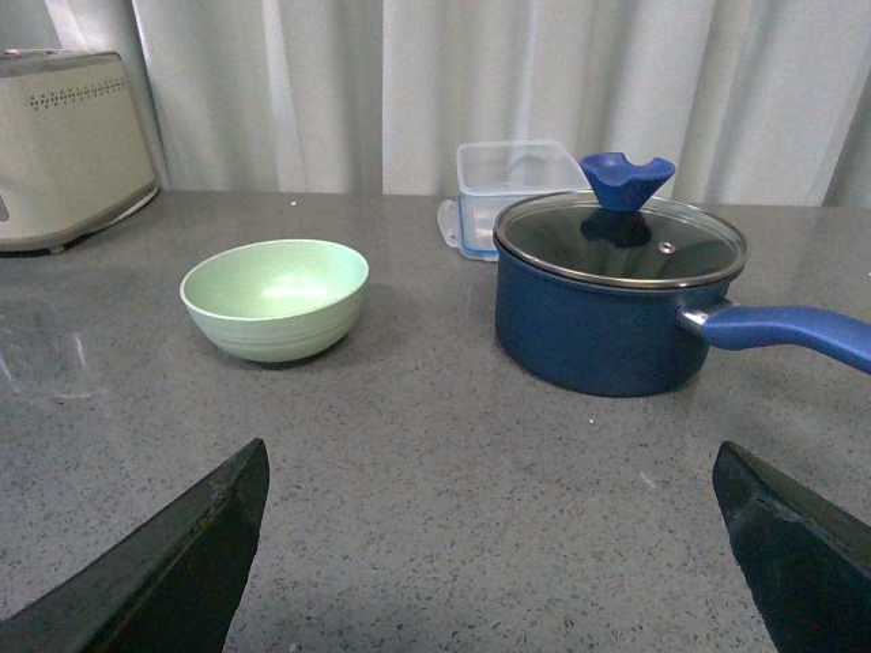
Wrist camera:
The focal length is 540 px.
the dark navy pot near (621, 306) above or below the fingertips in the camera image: above
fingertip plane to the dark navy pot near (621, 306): 20 cm
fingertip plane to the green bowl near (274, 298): 32 cm
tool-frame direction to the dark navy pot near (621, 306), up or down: down
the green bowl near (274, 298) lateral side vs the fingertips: left
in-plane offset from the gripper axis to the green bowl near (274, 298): 14 cm to the left / 13 cm down
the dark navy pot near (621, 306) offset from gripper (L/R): 10 cm to the right
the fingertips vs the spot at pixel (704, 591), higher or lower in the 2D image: higher
